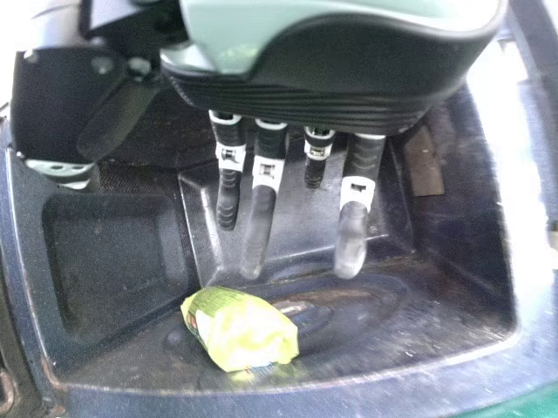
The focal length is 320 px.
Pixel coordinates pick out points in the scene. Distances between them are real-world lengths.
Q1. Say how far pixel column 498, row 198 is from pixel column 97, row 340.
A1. 0.303 m

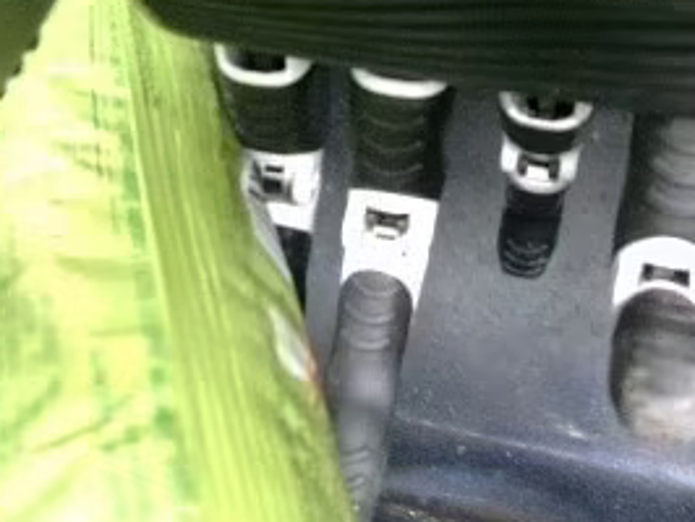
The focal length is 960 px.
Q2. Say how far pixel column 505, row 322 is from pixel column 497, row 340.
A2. 0.007 m

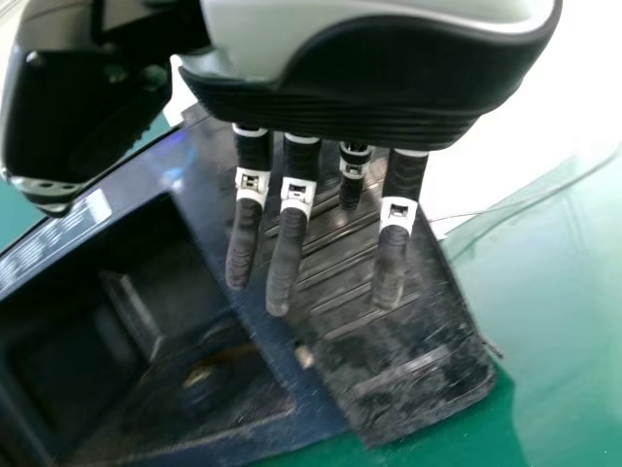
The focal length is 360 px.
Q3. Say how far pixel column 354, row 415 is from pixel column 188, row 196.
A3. 0.158 m

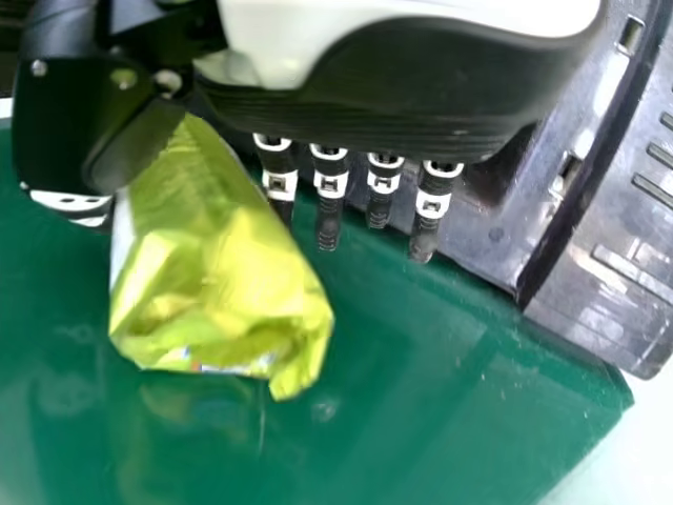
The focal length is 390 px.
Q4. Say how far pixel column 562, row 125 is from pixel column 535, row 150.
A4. 0.019 m

